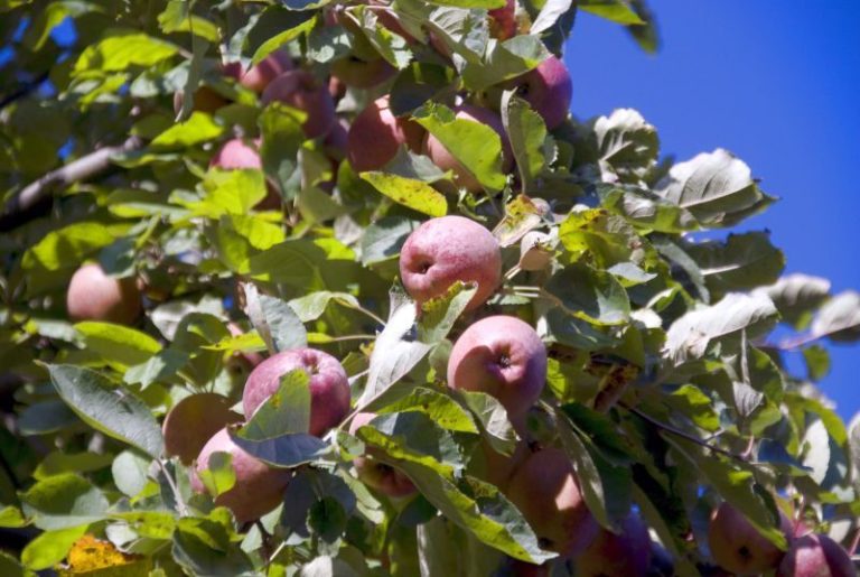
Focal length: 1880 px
Straight-line distance, the red apple at pixel (319, 385) to the green leaf at pixel (108, 407)? Use a full sentence. -> As the crow flies, the red apple at pixel (319, 385) to the green leaf at pixel (108, 407) is 0.15 m.
Distance between the spot at pixel (610, 372) and the spot at pixel (508, 375) please
Use a full sentence. -> From the spot at pixel (610, 372) to the spot at pixel (508, 375) it is 0.15 m.
How far are the spot at pixel (614, 481) and the spot at pixel (461, 14) from each other? Use a full sentence. -> The 3D distance between the spot at pixel (614, 481) and the spot at pixel (461, 14) comes to 0.35 m.
I'd like the distance from the camera to the green leaf at pixel (108, 407). Use a full sentence. -> From where the picture was taken, the green leaf at pixel (108, 407) is about 1.25 m away.
How far into the scene is the spot at pixel (610, 372), counting from the camera? Use a full sentence. -> The range from the camera to the spot at pixel (610, 372) is 1.35 m.
From this vantage point, how far off is the red apple at pixel (319, 385)? Use a full sentence. -> The camera depth at the red apple at pixel (319, 385) is 1.19 m.
the depth at the spot at pixel (461, 14)? Use a full sentence. -> Measured from the camera, the spot at pixel (461, 14) is 1.33 m away.
